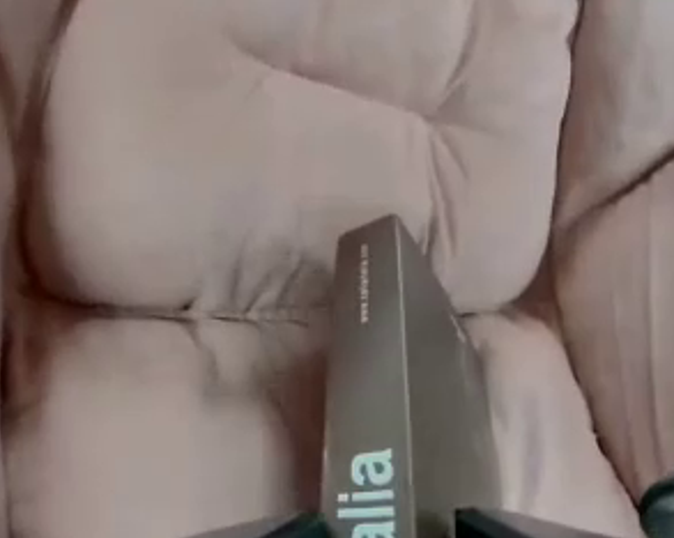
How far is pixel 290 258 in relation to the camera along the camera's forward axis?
18.7cm

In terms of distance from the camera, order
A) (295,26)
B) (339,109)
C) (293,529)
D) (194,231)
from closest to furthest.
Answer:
(293,529)
(194,231)
(295,26)
(339,109)

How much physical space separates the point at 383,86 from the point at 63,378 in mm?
230

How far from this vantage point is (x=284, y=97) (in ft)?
0.631

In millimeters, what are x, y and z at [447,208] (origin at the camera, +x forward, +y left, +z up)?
(233, -74, 43)

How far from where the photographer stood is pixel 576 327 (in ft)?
0.774

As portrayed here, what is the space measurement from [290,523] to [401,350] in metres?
0.059

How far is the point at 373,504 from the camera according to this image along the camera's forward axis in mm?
80

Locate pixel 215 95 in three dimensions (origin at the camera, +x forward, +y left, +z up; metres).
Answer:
(0.163, 0.058, 0.084)

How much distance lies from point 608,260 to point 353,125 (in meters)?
0.213

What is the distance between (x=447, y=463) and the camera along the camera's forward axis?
0.320 ft

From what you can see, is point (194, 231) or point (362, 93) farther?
point (362, 93)

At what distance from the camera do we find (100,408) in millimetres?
110

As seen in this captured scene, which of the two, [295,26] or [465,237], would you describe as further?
[465,237]

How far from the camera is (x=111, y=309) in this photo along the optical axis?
14.9cm

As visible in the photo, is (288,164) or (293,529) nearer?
(293,529)

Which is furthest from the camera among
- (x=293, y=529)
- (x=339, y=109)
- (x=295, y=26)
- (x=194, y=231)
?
(x=339, y=109)

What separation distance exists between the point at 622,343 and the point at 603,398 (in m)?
0.044

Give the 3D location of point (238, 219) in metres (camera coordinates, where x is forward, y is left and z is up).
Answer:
(0.171, 0.048, 0.025)

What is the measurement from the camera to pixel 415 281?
126 mm

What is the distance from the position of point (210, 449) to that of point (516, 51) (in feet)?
1.017

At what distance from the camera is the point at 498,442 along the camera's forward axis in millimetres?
193

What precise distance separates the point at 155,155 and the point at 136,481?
0.130m
